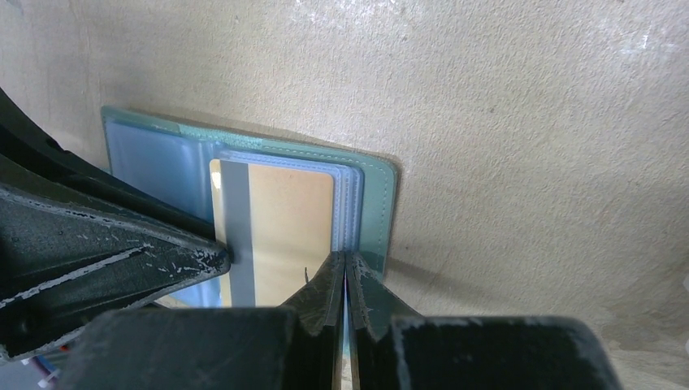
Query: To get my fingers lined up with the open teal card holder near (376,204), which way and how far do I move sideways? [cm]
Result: 1.2 cm right
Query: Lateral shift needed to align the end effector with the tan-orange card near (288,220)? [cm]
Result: 2.4 cm left
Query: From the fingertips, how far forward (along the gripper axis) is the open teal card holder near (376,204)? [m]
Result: About 0.013 m
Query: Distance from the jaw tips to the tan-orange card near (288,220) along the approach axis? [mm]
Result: About 13 mm
